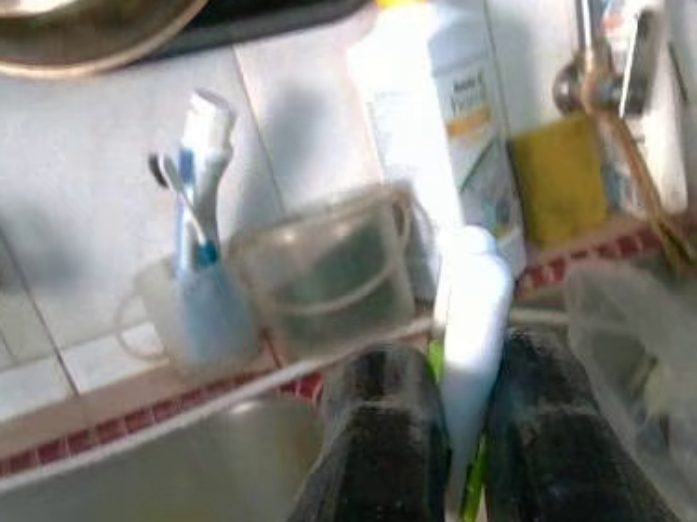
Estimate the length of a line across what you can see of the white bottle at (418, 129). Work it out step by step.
Real size: about 8.7 cm
Endpoints: (373, 142), (497, 107)
Size in pixels = sqrt((497 - 373)^2 + (142 - 107)^2) = 129 px
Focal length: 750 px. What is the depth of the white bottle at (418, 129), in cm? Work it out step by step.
Depth = focal length * real size / size in pixels = 750 * 8.7 / 129 = 50.6 cm
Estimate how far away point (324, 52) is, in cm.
53.7
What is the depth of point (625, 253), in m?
0.573
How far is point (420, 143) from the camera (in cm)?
48.7
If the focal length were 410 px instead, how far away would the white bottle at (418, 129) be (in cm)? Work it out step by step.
Depth = focal length * real size / size in pixels = 410 * 8.7 / 129 = 27.7 cm
